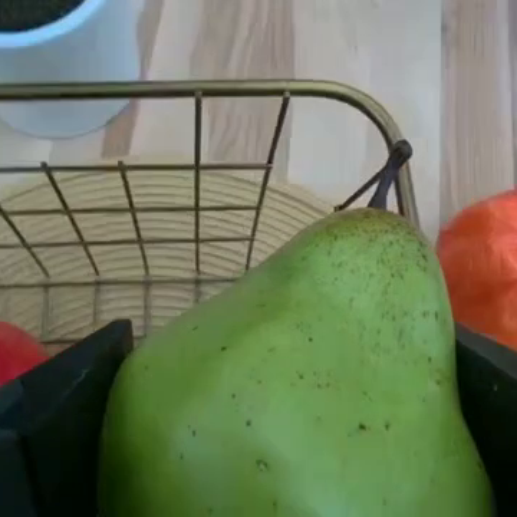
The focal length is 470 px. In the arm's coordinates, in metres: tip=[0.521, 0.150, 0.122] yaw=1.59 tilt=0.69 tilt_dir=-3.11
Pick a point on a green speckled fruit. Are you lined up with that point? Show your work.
Green speckled fruit: pixel (293, 358)
Going straight down, the gripper lands at: (268, 340)
Offset right in the picture ≈ 0.000 m
Offset up in the picture ≈ -0.009 m
Picture right, in the arm's axes = (cos(yaw), sin(yaw)) = (cos(1.59), sin(1.59)) = (-0.019, 1.000)
Picture up, in the arm's axes = (-sin(yaw), cos(yaw)) = (-1.000, -0.019)
Move = offset right · picture right + offset up · picture up = 0.000 · (-0.019, 1.000) + (-0.009) · (-1.000, -0.019) = (0.009, 0.000) m
New position = tip + move = (0.521, 0.150) + (0.009, 0.000) = (0.530, 0.150) m
Length of the move = √(0.009² + 0.000²) = 0.009 m
Lined up (within 0.02 m)? 0.009 < 0.02, so yes
